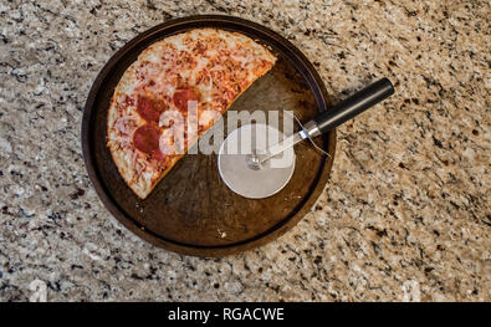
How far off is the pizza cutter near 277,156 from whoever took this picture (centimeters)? 81.3 centimeters
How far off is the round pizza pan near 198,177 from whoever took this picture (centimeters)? 81.0 centimeters
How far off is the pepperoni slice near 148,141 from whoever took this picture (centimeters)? 79.7 centimeters
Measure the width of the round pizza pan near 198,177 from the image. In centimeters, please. 33.3 centimeters
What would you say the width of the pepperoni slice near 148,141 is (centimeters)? 5.1 centimeters
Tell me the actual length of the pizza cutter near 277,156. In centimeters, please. 26.6 centimeters
